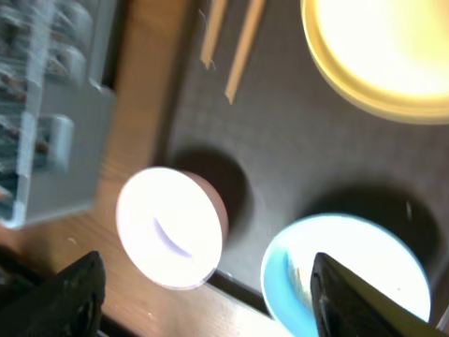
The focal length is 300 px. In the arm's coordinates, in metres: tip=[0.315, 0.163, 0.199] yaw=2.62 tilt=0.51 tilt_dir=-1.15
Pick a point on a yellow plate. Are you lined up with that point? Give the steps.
Yellow plate: pixel (409, 54)
Going straight down, the gripper lands at: (298, 177)
Offset right in the image ≈ 0.079 m
Offset up in the image ≈ 0.103 m
Image right, in the arm's axes = (cos(yaw), sin(yaw)) = (cos(2.62), sin(2.62)) = (-0.867, 0.498)
Image up, in the arm's axes = (-sin(yaw), cos(yaw)) = (-0.498, -0.867)
Move = offset right · image right + offset up · image up = 0.079 · (-0.867, 0.498) + 0.103 · (-0.498, -0.867) = (-0.120, -0.050) m
New position = tip + move = (0.315, 0.163) + (-0.120, -0.050) = (0.195, 0.113) m
Distance to move = √((-0.120)² + (-0.050)²) = 0.130 m
Lined up (within 0.02 m)? 0.130 ≥ 0.02, so no
